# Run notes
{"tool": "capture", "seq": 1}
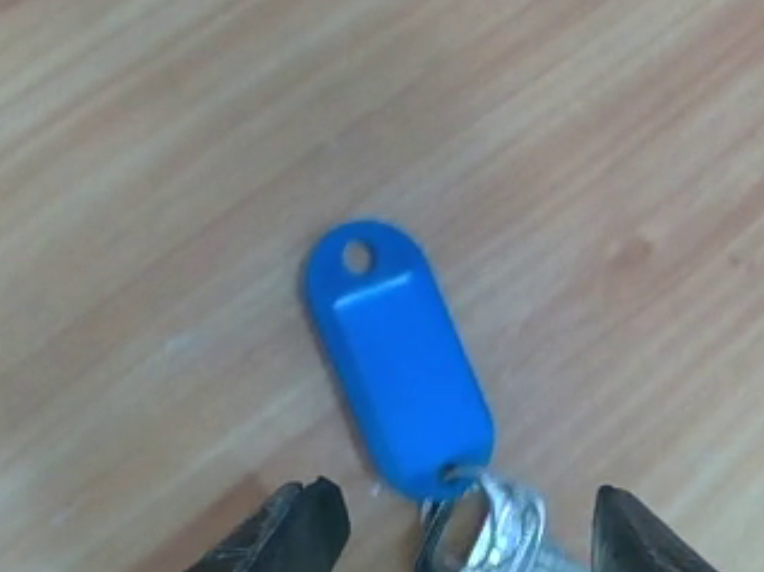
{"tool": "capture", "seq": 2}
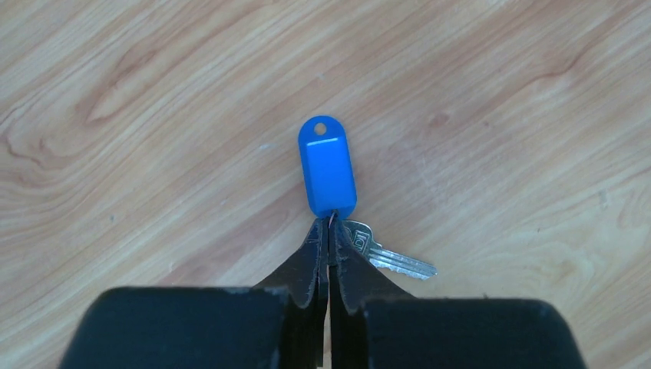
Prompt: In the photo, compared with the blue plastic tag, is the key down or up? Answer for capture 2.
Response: Down

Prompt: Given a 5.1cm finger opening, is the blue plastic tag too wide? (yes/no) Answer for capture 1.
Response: No

